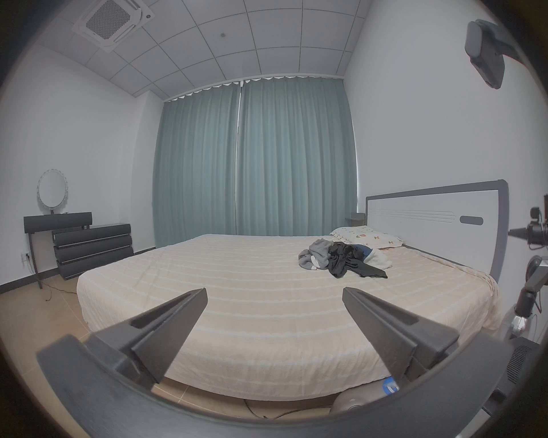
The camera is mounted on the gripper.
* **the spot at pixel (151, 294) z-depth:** 0.4 meters
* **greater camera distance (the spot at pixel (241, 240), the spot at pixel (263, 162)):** the spot at pixel (263, 162)
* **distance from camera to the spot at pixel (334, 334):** 0.3 meters
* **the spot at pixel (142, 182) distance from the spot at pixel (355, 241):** 3.1 meters
